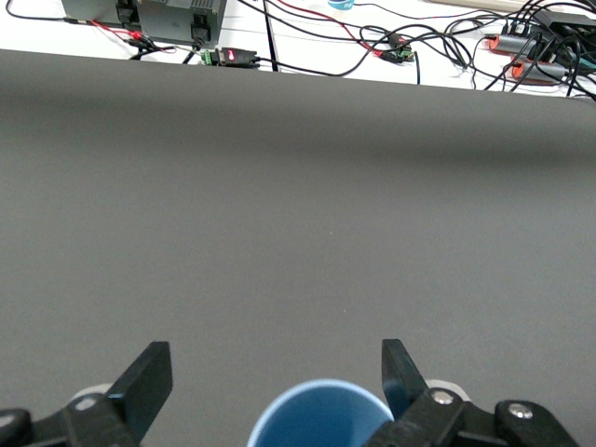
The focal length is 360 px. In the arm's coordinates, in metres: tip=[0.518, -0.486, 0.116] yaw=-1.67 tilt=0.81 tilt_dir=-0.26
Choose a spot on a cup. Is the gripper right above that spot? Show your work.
Cup: pixel (320, 417)
Spot straight below the gripper: (260, 424)
Gap right in the picture ≈ 0.026 m
Gap up in the picture ≈ -0.015 m
Picture right, in the arm's axes = (cos(yaw), sin(yaw)) = (cos(-1.67), sin(-1.67)) = (-0.099, -0.995)
Picture up, in the arm's axes = (-sin(yaw), cos(yaw)) = (0.995, -0.099)
Move = gap right × picture right + gap up × picture up = 0.026 × (-0.099, -0.995) + (-0.015) × (0.995, -0.099) = (-0.017, -0.024) m
New position = tip + move = (0.518, -0.486) + (-0.017, -0.024) = (0.501, -0.510) m
Distance to move = √((-0.017)² + (-0.024)²) = 0.029 m
Lined up (within 0.02 m)? 0.029 ≥ 0.02, so no
